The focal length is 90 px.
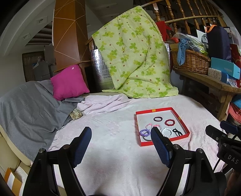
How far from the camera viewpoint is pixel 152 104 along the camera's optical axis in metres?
0.735

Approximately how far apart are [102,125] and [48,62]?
15.009 ft

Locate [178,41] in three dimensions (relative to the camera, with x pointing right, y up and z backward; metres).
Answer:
(0.583, 0.622, -0.628)

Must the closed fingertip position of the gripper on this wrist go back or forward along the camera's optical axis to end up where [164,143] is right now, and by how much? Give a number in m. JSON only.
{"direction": "back", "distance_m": 0.053}

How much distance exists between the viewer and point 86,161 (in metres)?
0.344

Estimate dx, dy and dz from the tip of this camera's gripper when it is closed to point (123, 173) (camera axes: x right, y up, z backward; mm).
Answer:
(10, -237, -156)

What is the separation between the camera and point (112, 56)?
101.3 centimetres

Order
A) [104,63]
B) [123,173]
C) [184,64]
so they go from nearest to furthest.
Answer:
[123,173]
[184,64]
[104,63]

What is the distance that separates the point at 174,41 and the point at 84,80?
1.085 m

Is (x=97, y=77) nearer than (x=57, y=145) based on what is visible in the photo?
No

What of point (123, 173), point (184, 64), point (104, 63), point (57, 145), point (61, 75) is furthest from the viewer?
point (104, 63)

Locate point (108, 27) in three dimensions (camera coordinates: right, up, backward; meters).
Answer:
(-0.155, 0.975, -0.883)

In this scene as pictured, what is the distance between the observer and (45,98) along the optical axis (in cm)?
65.0

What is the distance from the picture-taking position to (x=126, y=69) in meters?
1.013

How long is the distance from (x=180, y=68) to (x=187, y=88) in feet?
1.639

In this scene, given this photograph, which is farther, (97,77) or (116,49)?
(97,77)

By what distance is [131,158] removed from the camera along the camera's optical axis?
0.349 meters

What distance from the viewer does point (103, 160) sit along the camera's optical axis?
0.347 meters

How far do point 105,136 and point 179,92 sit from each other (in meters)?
1.241

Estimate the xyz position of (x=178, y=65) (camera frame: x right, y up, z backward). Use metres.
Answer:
(0.607, 0.399, -0.768)

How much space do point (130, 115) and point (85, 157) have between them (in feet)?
1.316

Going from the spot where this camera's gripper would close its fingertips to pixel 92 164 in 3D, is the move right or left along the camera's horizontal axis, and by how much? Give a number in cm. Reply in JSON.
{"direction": "left", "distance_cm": 12.1}

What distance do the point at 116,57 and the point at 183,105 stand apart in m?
0.886

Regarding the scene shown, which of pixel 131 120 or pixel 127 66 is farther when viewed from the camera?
pixel 127 66

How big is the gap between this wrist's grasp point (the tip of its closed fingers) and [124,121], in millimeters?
470

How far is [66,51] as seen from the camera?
0.852 metres

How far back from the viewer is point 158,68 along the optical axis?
3.303ft
